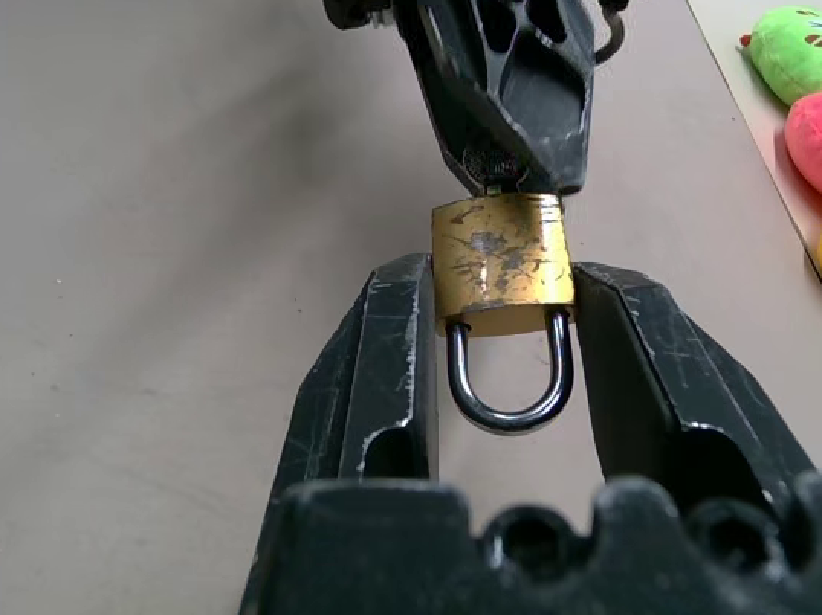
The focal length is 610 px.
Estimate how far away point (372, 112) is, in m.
0.221
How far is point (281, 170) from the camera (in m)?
0.189
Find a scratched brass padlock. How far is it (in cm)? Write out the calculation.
Location: (501, 264)
Opposite edges: (498, 196), (513, 433)
Span in pixels = sqrt((513 - 498)^2 + (433 - 196)^2) = 237 px
Actual span ≈ 3.8 cm
Distance = focal length * actual span / span in pixels = 610 * 3.8 / 237 = 9.8 cm
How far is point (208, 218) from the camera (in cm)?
16.8
